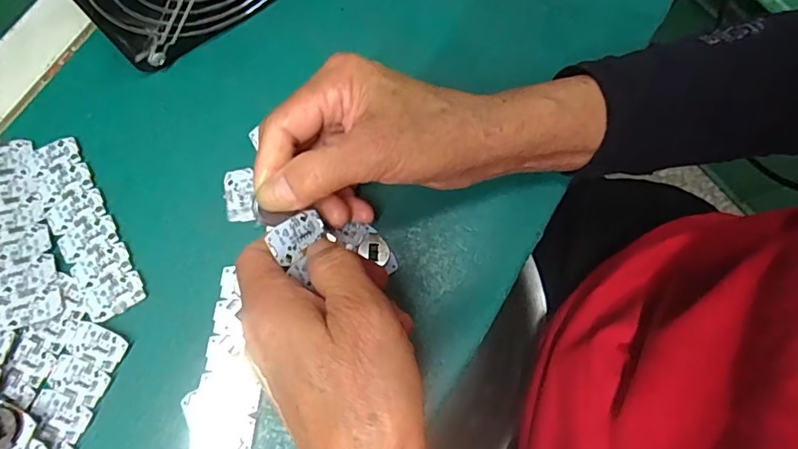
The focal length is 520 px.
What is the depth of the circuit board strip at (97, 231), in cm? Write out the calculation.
Edges: (42, 147), (121, 314)
Actual size ≈ 10.3 cm
Apparent size = √((121 − 42)² + (314 − 147)²) = 185 px
Depth = focal length × actual size ÷ apparent size = 520 × 10.3 ÷ 185 = 29.0 cm
